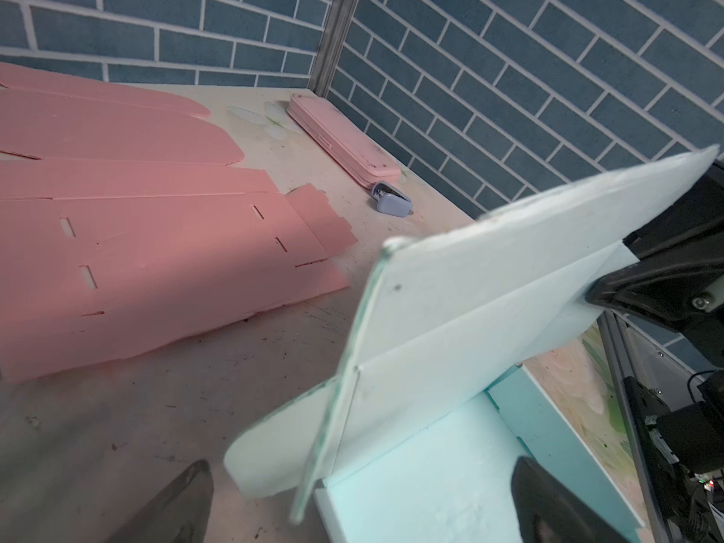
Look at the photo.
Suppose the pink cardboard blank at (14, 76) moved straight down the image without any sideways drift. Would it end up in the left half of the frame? Yes
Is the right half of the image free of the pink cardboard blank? Yes
